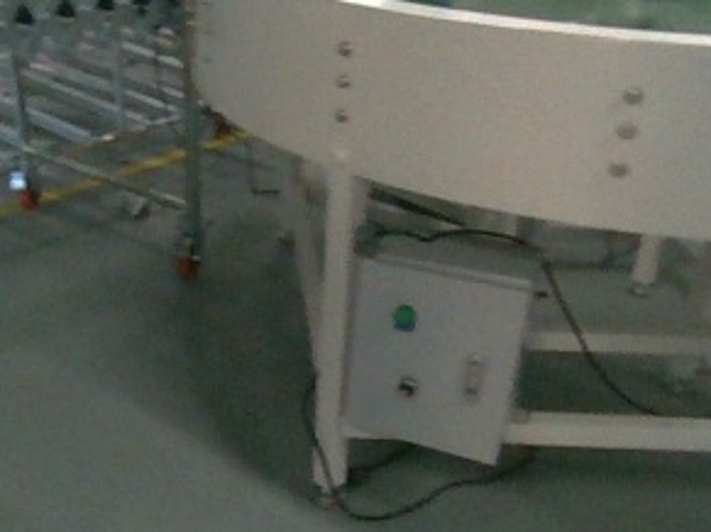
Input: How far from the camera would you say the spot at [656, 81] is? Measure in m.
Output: That's 1.226 metres.
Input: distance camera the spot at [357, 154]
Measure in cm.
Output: Looks like 142.3 centimetres.
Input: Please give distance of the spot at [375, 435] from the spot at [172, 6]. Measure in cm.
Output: My estimate is 115.4 centimetres.
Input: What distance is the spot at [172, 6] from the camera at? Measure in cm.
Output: I'd say 224.6 centimetres.
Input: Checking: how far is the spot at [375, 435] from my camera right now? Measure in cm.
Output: Depth: 161.2 centimetres.
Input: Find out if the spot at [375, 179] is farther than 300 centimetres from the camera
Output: no
